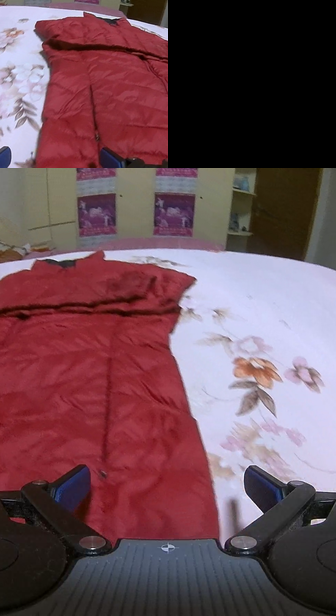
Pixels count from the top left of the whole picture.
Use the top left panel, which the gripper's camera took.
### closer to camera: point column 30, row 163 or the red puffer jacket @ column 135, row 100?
Point column 30, row 163

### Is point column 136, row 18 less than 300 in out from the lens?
Yep

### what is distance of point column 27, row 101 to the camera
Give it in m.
0.236 m

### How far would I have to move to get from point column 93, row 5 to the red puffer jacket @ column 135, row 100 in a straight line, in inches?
83.7 in

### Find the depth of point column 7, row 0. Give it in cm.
220.6 cm

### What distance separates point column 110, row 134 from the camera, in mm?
205 mm

